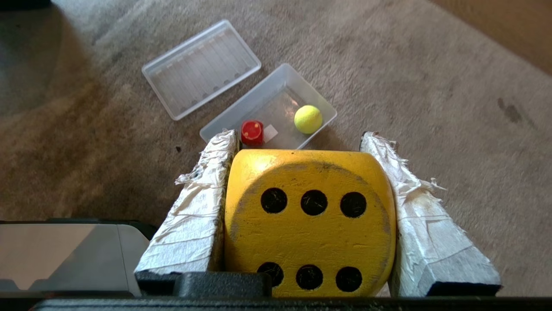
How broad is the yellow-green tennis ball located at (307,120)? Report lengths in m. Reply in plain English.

The breadth of the yellow-green tennis ball located at (307,120) is about 0.066 meters.

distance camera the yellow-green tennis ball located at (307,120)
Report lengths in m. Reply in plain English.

The camera is separated from the yellow-green tennis ball located at (307,120) by 0.644 meters.

